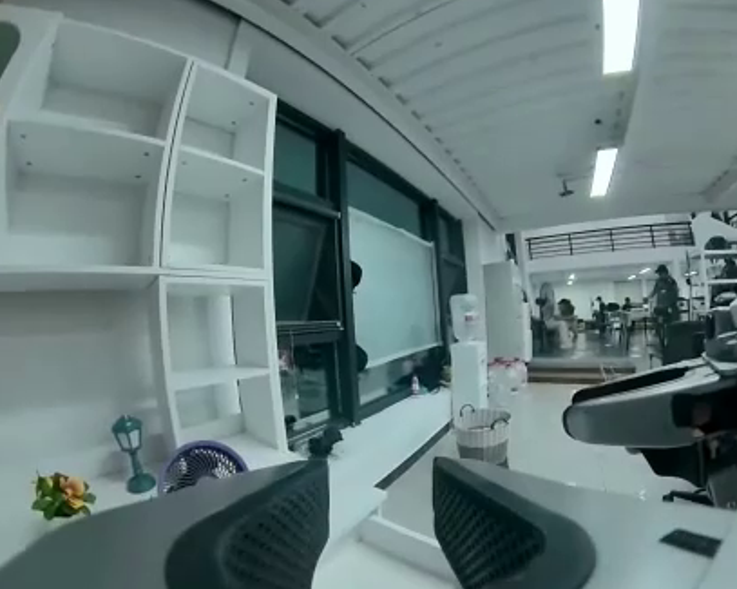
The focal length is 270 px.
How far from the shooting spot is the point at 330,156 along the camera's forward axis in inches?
78.41

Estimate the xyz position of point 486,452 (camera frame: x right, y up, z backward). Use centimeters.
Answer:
(74.0, -98.0, -146.3)

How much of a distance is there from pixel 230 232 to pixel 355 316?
1.257 metres

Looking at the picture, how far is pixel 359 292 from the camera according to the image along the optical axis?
210.0cm

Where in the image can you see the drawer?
[399,584]

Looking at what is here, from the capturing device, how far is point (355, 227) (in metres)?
2.165

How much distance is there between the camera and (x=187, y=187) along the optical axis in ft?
2.475

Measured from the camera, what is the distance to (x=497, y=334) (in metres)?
3.495

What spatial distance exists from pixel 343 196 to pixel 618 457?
2829 millimetres

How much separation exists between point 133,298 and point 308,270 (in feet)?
3.907

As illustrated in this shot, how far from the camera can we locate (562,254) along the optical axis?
417.0 centimetres

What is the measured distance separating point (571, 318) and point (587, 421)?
529.3 cm

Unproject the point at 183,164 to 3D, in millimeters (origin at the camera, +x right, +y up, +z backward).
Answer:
(-492, 359, -634)

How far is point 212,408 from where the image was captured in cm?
84.9

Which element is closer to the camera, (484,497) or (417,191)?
(484,497)

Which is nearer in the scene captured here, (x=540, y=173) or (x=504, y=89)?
(x=504, y=89)

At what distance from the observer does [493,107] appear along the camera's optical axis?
2032mm
